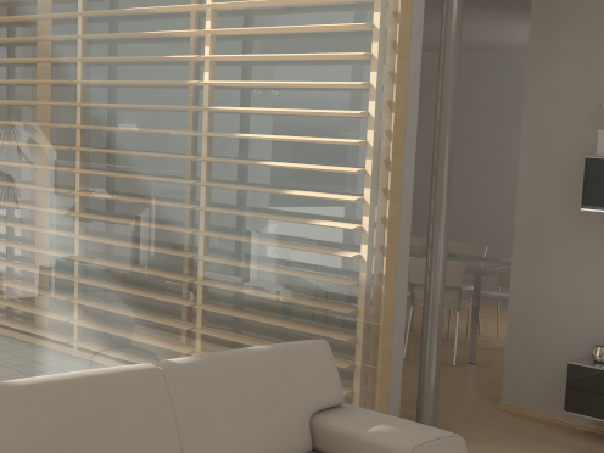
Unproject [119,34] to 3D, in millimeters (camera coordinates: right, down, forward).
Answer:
(-746, -786, 4589)

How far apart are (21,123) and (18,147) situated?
9 cm

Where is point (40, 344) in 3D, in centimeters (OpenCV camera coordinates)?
(-106, 48, 444)

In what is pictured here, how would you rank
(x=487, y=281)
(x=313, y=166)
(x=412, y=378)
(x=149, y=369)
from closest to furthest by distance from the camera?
(x=149, y=369) → (x=313, y=166) → (x=412, y=378) → (x=487, y=281)

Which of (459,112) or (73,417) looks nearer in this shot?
(73,417)

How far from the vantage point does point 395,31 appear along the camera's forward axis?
5.79 metres

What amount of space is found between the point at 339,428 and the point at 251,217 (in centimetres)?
136

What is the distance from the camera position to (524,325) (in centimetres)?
680

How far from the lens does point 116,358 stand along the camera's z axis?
4703mm

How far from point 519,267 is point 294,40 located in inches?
94.0

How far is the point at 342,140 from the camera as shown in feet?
18.3

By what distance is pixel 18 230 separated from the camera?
433 cm

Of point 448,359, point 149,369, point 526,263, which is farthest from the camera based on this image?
point 448,359

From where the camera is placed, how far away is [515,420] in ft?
21.7

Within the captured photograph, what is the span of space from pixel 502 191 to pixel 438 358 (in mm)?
5502

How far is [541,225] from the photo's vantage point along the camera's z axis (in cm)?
670

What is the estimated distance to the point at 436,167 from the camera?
6134 mm

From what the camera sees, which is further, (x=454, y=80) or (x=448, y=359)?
(x=448, y=359)

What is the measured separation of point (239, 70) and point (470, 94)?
7.03m

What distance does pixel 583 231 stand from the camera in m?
6.48

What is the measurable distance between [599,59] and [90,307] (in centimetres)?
348

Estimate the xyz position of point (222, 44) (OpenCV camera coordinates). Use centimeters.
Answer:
(-35, -81, 497)

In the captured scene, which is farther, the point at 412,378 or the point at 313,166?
the point at 412,378
